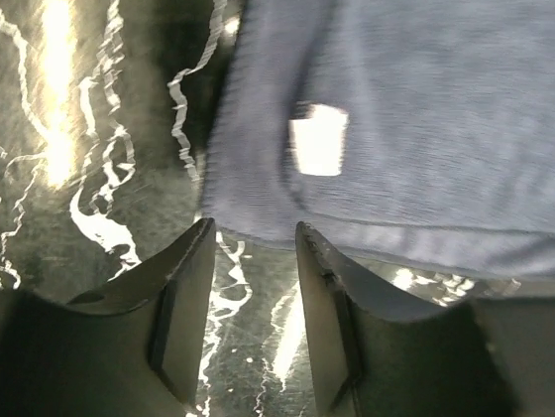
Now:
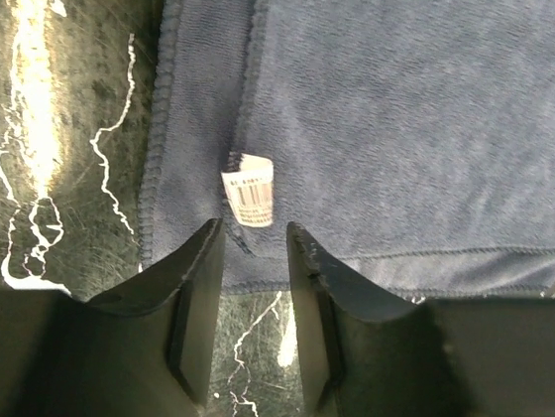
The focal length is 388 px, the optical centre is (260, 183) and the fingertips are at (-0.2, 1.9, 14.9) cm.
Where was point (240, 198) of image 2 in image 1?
[305, 147]
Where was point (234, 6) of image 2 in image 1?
out of view
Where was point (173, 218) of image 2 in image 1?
[239, 166]
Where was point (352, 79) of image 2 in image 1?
[419, 43]
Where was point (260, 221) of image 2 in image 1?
[324, 172]
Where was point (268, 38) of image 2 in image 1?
out of view
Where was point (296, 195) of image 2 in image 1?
[355, 151]
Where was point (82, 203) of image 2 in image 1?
[155, 144]
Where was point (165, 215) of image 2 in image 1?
[231, 162]
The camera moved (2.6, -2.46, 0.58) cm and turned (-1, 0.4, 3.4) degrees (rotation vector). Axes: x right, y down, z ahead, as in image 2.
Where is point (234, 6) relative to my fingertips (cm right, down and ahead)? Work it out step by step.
In image 1: out of view, so can't triangulate
Depth by eye ≈ 13.5 cm
Right of the camera = (x - centre x) × depth / focal length = (234 - 260) × 13.5 / 388 = -0.9 cm
Down from the camera = (y - centre y) × depth / focal length = (6 - 183) × 13.5 / 388 = -6.2 cm
Offset = (right, down, depth) - fingertips = (-0.9, -6.2, 13.5) - (-0.2, 1.9, 14.9) = (-0.7, -8.1, -1.4) cm
Between the fingers? no
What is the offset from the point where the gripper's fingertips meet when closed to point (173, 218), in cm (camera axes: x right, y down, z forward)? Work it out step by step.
In image 1: (239, 166)
Lens distortion: small
With the camera's turn undone = (239, 166) rotated by (1, -0.4, -3.4) degrees = (235, 161)
Parallax in x = 235 - 173 = 62 px
Pixels from centre = 235 - 260 = -25 px
Depth = (focal length × move right - pixels from centre × move ahead) / parallax = (388 × 2.6 - (-25) × 0.58) / 62 = (1008.8 - (-14.5)) / 62 = 1023.3 / 62 = 16.5 cm
Right of the camera = (x - centre x) × depth / focal length = (173 - 260) × 16.5 / 388 = -3.7 cm
Down from the camera = (y - centre y) × depth / focal length = (218 - 183) × 16.5 / 388 = 1.5 cm
Offset = (right, down, depth) - fingertips = (-3.7, 1.5, 16.5) - (-0.2, 1.9, 14.9) = (-3.5, -0.4, 1.6) cm
Between the fingers? maybe
